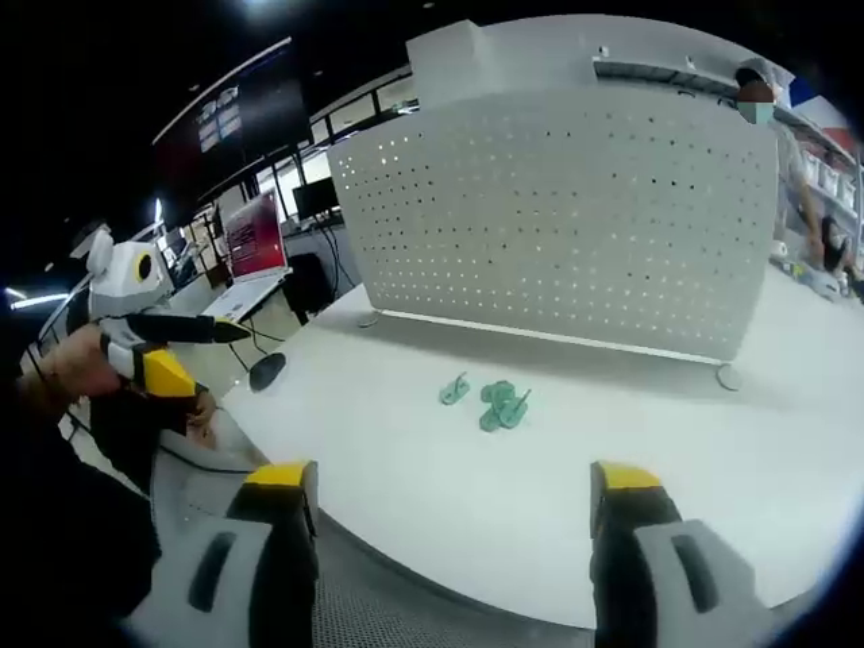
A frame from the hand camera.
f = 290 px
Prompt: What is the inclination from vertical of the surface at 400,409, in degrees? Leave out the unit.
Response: 90

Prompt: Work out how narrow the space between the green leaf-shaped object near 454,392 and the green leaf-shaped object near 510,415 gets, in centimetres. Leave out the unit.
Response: 6.2

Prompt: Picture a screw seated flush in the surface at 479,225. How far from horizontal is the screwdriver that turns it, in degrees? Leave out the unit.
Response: 1

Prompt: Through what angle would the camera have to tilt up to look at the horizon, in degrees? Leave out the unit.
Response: 31

